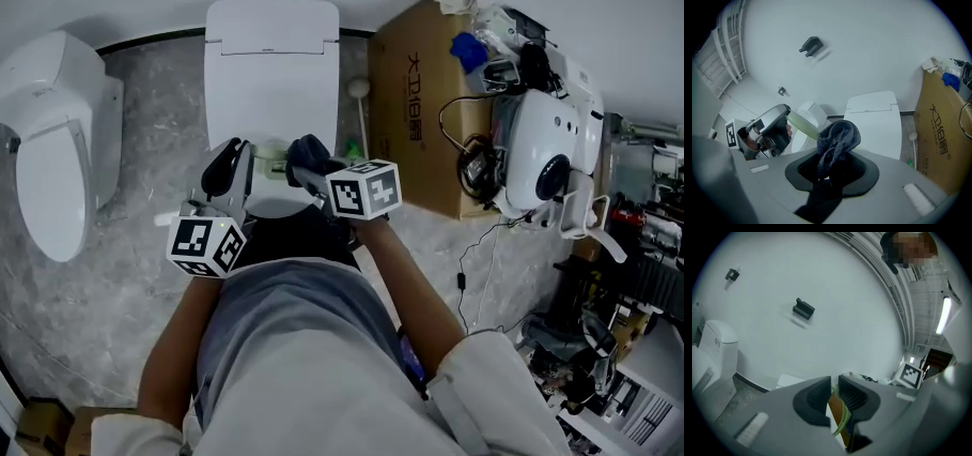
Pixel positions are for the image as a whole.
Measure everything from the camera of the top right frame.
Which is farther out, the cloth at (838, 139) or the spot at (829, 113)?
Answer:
spot at (829, 113)
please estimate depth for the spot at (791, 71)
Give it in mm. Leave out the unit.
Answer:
724
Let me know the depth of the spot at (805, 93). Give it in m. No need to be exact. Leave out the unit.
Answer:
1.04
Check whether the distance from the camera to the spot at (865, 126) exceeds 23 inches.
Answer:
No
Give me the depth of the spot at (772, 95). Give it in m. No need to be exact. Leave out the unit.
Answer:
1.62
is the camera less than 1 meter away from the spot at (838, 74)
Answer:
Yes
